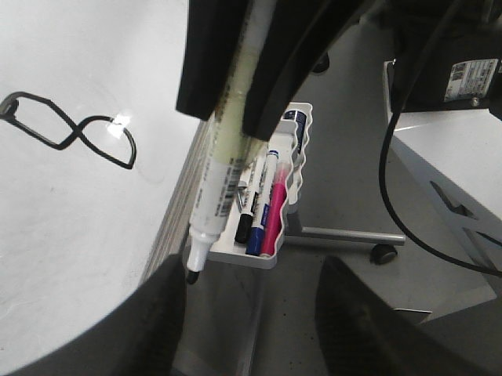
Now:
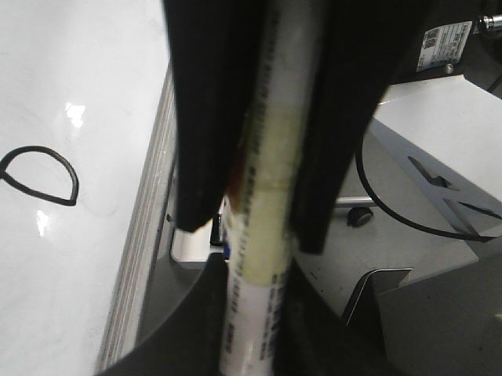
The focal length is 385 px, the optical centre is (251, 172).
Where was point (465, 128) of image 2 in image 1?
[487, 158]
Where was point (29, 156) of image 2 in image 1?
[101, 123]
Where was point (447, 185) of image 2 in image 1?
[467, 213]
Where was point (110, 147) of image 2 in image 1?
[164, 128]
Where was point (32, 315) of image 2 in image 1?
[87, 248]
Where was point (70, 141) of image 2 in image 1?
[134, 118]
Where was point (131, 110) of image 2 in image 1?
hidden
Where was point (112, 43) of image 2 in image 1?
[176, 46]
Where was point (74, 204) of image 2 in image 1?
[130, 168]
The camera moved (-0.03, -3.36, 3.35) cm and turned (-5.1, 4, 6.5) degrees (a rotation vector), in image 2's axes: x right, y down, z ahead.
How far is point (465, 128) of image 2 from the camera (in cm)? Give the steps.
Match in image 1: (487, 158)
Lens distortion: small
Corrected for the turn = (487, 158) rotated by (5.1, -4, -6.5) degrees = (449, 100)
Disparity in y = 100 − 128 = -28 px
Pixels from centre = 100 − 172 = -72 px
Depth = (focal length × move down − pixels from centre × move ahead) / disparity = (385 × (-3.36) − (-72) × 3.35) / (-28) = (-1293.6 − (-241.2)) / (-28) = -1052.4 / (-28) = 37.6 cm
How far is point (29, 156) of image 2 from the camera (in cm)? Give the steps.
Match in image 1: (101, 123)
Lens distortion: small
Corrected for the turn = (101, 123) rotated by (5.1, -4, -6.5) degrees = (60, 105)
Disparity in y = 105 − 156 = -51 px
Pixels from centre = 105 − 172 = -67 px
Depth = (focal length × move down − pixels from centre × move ahead) / disparity = (385 × (-3.36) − (-67) × 3.35) / (-51) = (-1293.6 − (-224.45)) / (-51) = -1069.15 / (-51) = 21.0 cm
